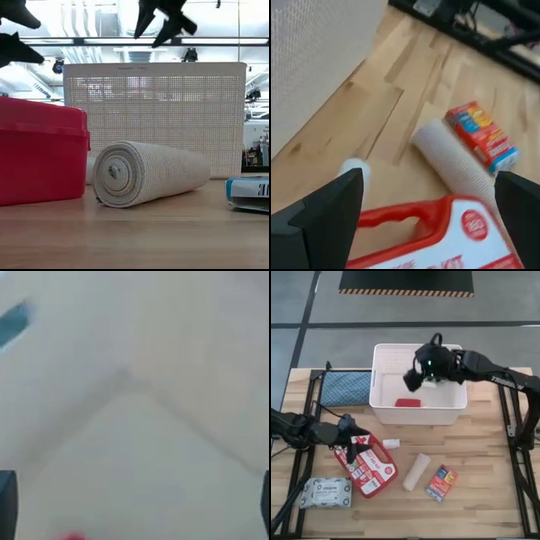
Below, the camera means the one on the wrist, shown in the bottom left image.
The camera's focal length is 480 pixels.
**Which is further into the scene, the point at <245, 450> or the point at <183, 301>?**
the point at <245, 450>

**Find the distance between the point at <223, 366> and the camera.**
approximately 368 millimetres

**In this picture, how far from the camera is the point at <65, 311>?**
approximately 321 millimetres

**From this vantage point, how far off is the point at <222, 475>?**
approximately 418 millimetres

